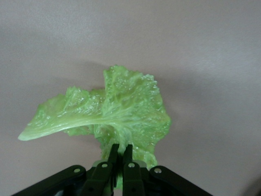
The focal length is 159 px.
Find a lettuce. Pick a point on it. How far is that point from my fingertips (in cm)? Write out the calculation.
Where the fingertips would meet: at (122, 159), depth ≈ 16.4 cm
Lettuce: at (110, 114), depth ≈ 13.7 cm
Forward = object depth − fingertip depth = 13.7 − 16.4 = -2.7 cm
Right of the fingertips ≈ -0.8 cm
Down from the fingertips ≈ -4.9 cm
Distance = √(forward² + right² + down²) = √((-2.7)² + (-0.8)² + (-4.9)²) = 5.7 cm
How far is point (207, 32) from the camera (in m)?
0.196
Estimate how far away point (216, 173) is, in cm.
25.4
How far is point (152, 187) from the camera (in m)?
0.108
